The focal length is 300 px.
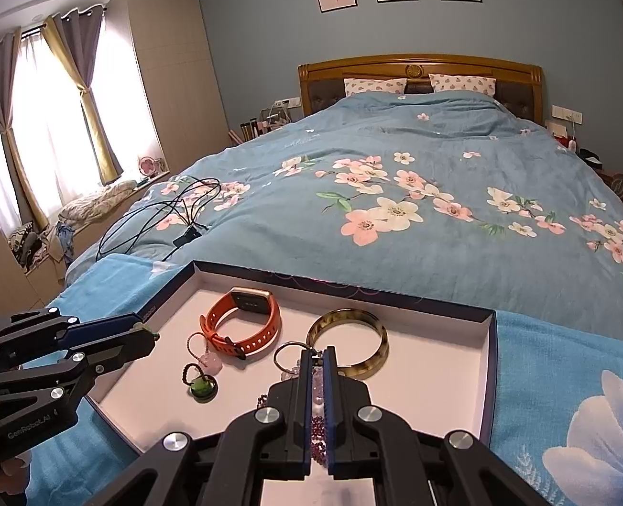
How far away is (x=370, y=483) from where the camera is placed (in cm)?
12.7

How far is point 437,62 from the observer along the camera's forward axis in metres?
1.56

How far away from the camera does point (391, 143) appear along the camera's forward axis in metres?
0.88

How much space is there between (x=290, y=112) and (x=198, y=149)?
913 mm

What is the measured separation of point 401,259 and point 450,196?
0.31 m

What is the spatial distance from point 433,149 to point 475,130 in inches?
22.62

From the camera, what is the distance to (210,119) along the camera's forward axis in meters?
2.54

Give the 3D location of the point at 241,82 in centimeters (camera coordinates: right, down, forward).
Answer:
(-65.9, -164.1, 240.0)

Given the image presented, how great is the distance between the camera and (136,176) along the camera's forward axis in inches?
86.41

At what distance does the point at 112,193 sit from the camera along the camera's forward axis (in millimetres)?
1850

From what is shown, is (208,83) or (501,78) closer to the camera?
(501,78)

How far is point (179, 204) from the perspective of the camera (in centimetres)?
88.6

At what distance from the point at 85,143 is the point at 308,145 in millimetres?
2147

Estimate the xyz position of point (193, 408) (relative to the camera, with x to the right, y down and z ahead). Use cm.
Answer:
(-9.0, 11.5, 18.7)

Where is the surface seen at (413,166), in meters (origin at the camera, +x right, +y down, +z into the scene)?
(0.269, -0.236, 0.732)

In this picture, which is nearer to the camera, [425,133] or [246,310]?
[246,310]

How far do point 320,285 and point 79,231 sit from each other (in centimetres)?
215.5

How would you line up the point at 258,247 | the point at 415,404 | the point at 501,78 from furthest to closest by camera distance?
the point at 501,78
the point at 258,247
the point at 415,404

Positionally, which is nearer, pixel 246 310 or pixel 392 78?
pixel 246 310

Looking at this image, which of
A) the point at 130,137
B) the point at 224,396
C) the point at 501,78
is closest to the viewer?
the point at 224,396

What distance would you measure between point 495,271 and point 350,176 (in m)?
0.37

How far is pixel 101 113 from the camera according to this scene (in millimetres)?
1805

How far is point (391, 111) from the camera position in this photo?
1.49 meters
